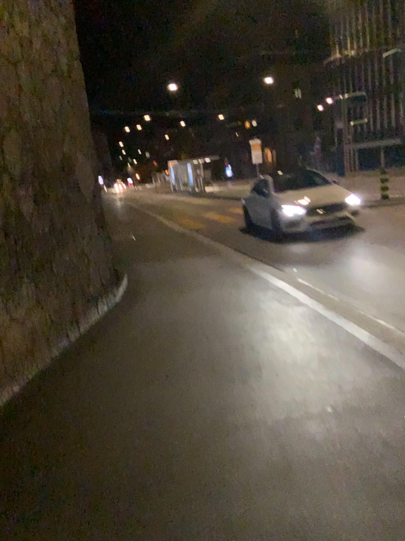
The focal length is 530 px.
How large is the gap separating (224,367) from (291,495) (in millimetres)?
1792

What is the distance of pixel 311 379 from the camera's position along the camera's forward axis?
12.6ft

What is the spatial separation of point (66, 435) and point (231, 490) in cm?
124

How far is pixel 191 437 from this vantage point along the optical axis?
314 centimetres

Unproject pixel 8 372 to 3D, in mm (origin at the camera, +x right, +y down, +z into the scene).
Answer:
(-1448, 761, 3930)

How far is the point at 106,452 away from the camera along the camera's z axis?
120 inches

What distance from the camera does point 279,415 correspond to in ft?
11.0

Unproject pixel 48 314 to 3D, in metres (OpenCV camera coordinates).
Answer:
(-1.41, 0.41, 4.85)

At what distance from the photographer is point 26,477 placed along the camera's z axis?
2.85 metres

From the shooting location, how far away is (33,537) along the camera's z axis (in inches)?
92.2

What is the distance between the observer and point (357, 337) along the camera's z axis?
465 centimetres

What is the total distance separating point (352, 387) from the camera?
144 inches

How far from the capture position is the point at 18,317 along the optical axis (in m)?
4.19

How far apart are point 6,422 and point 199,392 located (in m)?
1.34

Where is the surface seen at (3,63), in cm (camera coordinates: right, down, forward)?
(-162, -169, 435)
